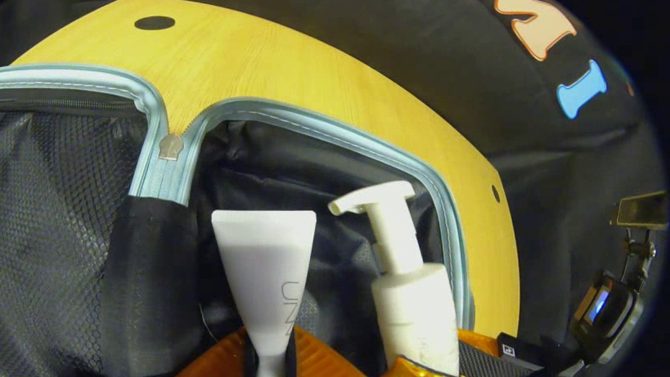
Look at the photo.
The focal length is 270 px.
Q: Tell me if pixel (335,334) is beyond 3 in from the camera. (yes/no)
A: yes
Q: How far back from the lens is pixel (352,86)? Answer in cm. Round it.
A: 38 cm
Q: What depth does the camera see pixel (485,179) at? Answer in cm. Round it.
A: 61 cm
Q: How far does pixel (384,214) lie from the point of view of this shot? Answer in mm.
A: 153 mm
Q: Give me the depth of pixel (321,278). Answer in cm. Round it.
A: 18 cm
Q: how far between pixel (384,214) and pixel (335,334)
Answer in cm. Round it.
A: 10 cm
